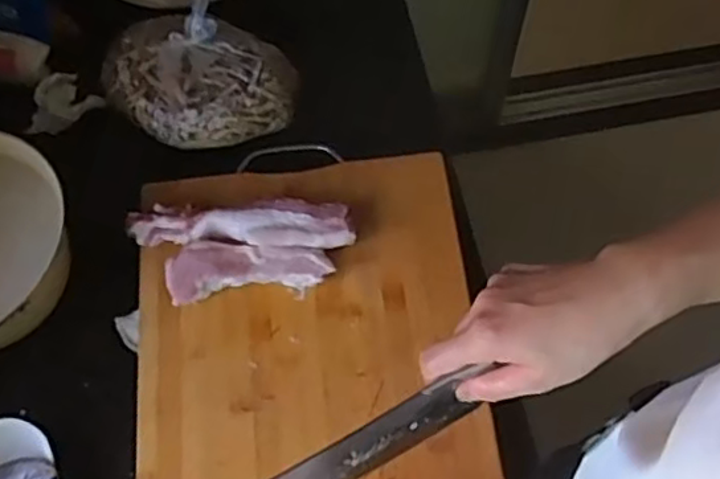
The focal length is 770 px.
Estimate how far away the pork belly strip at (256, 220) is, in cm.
69.3
